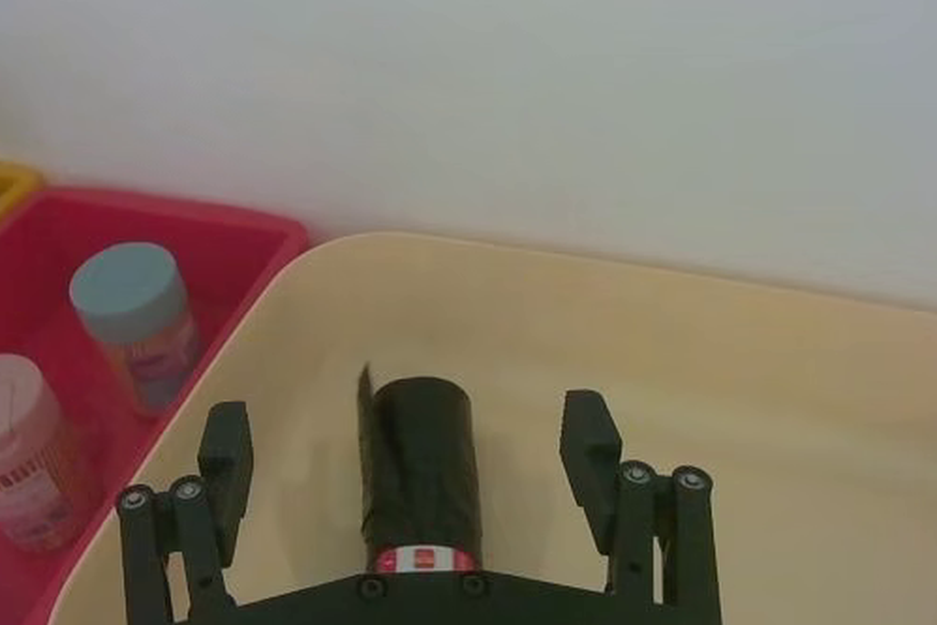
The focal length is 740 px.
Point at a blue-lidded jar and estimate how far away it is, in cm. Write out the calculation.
Location: (130, 289)
Endpoints: (102, 346), (186, 304)
Size in the image = √((186 - 102)² + (346 - 304)²) = 94 px
Physical size ≈ 4.2 cm
Distance = focal length × physical size / size in the image = 740 × 4.2 / 94 = 33.1 cm
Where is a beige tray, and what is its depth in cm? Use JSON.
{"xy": [827, 408], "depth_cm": 32.3}
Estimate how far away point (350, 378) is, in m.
0.383
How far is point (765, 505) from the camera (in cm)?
30.8
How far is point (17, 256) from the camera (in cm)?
41.9
